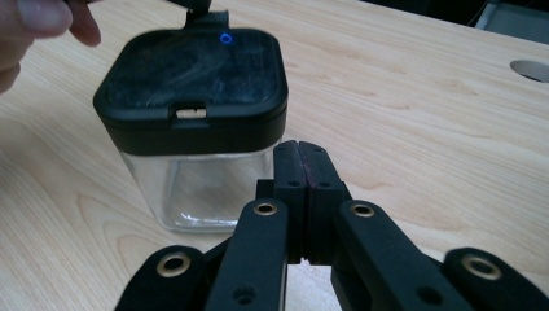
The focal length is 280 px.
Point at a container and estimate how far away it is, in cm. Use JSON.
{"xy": [190, 97], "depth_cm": 10.1}
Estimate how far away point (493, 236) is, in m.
0.162
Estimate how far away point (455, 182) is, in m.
0.190
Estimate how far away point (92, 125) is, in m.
0.223
